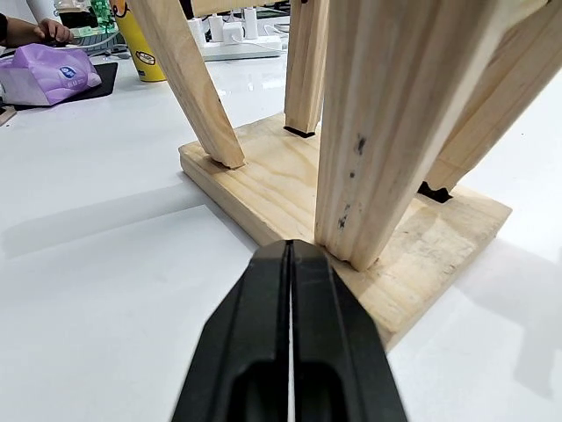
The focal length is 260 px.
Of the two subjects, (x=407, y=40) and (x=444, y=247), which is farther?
(x=444, y=247)

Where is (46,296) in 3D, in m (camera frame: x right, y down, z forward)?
(-0.150, 0.042, 0.166)

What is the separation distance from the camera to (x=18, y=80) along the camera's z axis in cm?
40.1

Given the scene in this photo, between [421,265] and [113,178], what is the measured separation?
28.0cm

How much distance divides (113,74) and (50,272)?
1.789 ft

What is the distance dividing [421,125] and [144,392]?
157mm

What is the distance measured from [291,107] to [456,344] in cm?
22.2

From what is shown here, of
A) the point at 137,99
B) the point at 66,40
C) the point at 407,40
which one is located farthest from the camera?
the point at 66,40

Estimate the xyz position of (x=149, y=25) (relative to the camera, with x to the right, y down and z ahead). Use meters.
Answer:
(-0.083, -0.125, 0.162)

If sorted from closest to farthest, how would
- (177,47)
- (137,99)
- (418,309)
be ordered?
(418,309)
(177,47)
(137,99)

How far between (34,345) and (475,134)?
10.71 inches

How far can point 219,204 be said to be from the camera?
221 mm

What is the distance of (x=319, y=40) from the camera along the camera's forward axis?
0.207m

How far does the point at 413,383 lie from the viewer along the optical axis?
0.411 ft

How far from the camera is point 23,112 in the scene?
411mm

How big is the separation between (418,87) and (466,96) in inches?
0.53

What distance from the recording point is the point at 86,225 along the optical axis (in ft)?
0.704

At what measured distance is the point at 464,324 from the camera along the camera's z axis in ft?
0.477

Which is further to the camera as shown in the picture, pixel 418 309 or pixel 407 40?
pixel 418 309

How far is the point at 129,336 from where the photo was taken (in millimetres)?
146

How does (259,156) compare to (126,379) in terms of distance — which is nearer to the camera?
(126,379)

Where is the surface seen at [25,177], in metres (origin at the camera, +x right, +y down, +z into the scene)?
(-0.269, -0.054, 0.272)

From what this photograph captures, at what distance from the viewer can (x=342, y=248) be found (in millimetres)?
126
